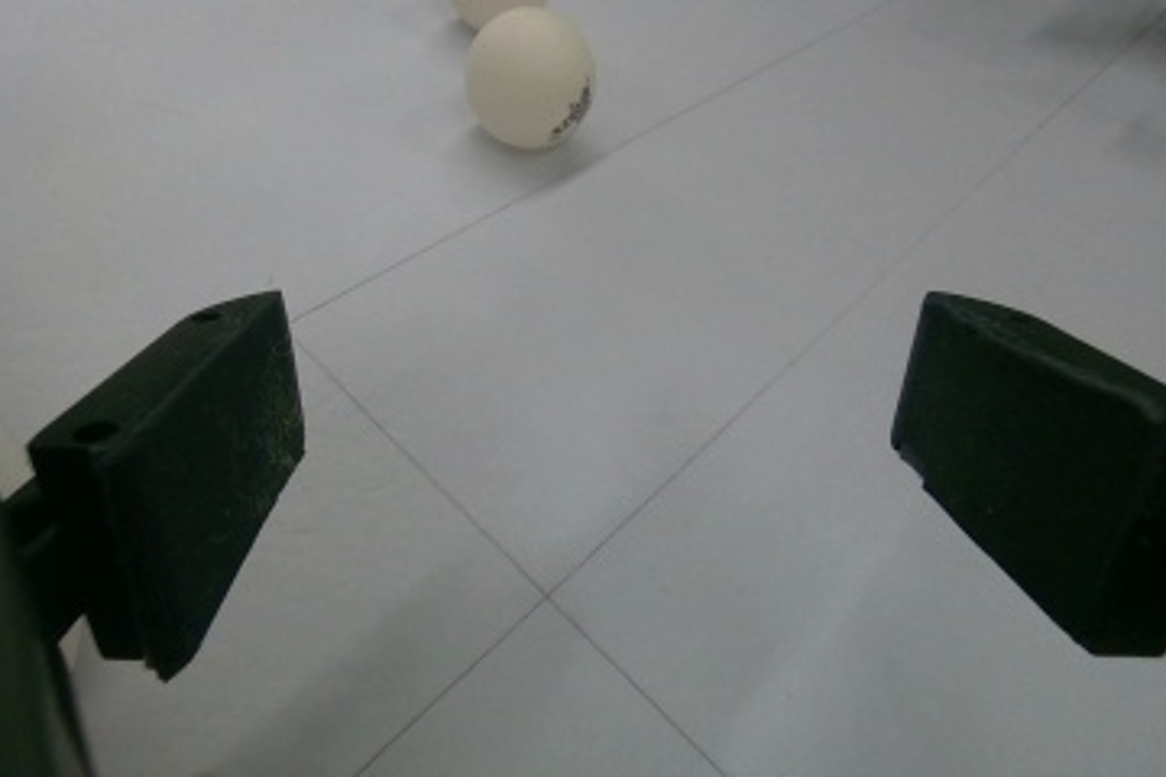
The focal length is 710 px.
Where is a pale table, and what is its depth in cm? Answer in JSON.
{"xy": [710, 373], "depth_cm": 17.5}
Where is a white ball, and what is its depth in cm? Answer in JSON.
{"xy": [526, 79], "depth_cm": 20.0}
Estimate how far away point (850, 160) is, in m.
0.244
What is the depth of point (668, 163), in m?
0.230
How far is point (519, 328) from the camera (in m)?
0.177
